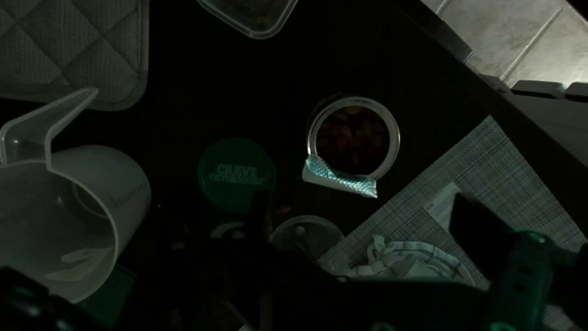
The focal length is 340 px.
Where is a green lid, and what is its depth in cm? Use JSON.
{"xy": [236, 174], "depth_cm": 37.7}
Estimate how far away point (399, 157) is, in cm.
37.8
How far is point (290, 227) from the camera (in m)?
0.378
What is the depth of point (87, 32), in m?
0.316
